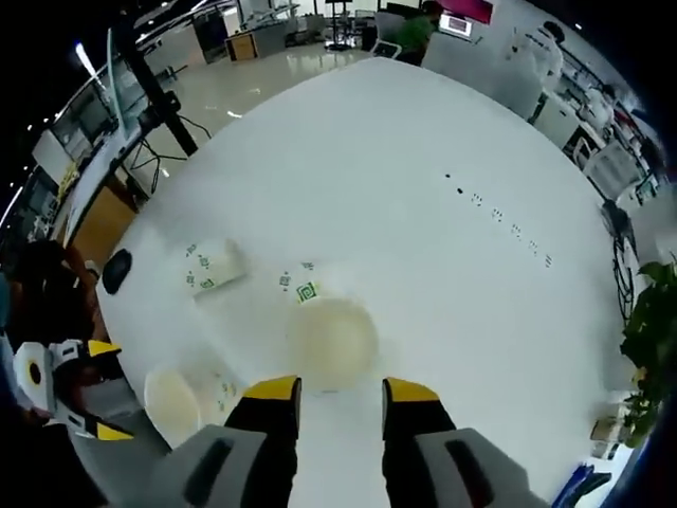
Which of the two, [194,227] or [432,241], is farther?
[194,227]

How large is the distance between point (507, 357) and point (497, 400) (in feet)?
0.195

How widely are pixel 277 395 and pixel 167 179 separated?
0.516 metres

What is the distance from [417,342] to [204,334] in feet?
0.860

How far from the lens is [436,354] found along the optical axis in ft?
0.740

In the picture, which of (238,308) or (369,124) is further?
(369,124)

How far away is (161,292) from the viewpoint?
0.263 meters

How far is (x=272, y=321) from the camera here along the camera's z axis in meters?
0.246

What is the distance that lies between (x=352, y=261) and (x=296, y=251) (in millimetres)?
72

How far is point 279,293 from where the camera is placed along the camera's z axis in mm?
258

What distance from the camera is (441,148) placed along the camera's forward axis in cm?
34.0

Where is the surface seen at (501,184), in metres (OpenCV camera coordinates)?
(0.303, -0.159, 0.310)

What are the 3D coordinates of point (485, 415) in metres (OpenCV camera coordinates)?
(0.185, 0.184, 0.191)

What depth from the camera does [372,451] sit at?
189mm

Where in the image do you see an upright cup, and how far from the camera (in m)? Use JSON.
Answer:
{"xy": [331, 341], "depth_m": 0.158}

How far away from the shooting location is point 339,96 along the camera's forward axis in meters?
0.420

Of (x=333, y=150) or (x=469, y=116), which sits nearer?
(x=333, y=150)

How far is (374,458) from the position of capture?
0.185 m
